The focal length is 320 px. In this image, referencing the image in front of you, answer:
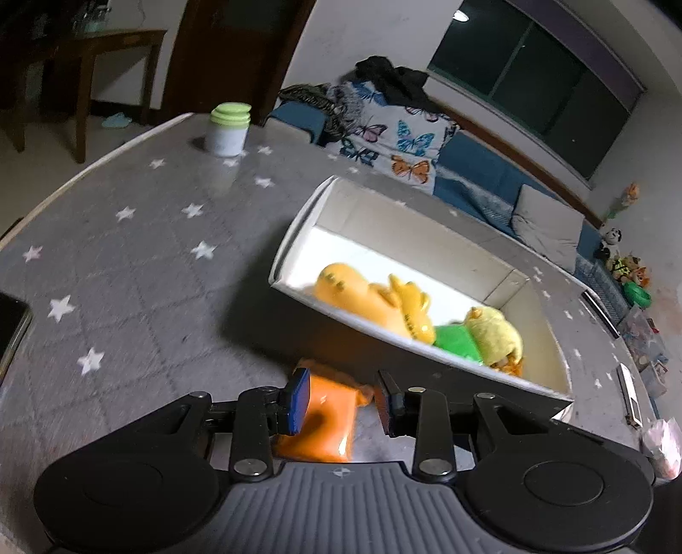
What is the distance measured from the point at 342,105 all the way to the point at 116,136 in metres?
1.57

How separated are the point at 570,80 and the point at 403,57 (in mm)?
1743

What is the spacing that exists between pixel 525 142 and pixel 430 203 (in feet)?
7.51

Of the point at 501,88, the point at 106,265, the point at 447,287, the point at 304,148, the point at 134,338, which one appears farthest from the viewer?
the point at 501,88

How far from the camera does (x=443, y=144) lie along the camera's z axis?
1.54 meters

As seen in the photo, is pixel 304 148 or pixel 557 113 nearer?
pixel 304 148

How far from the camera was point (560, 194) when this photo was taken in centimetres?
210.5

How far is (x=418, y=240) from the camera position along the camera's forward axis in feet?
1.16

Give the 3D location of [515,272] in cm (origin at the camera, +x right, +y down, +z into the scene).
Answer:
(21.5, -3.5, 35.5)

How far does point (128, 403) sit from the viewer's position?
0.534ft

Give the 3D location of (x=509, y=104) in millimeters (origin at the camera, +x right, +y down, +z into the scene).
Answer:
(1418, -1672, 2055)

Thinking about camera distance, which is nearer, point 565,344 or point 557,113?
point 565,344

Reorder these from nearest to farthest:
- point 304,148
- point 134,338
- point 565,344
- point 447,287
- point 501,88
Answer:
1. point 134,338
2. point 447,287
3. point 565,344
4. point 304,148
5. point 501,88

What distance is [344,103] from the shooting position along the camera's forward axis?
4.303 ft

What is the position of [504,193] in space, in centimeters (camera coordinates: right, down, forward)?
(107.3, -71.0, 182.5)

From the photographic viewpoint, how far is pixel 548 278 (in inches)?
24.04

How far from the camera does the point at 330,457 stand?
0.17m

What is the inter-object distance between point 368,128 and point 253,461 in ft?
5.38

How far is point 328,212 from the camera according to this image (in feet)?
1.13

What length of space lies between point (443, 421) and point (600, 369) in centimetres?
59.1

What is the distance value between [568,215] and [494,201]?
58.7cm

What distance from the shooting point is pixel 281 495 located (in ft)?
0.17

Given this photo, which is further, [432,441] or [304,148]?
[304,148]
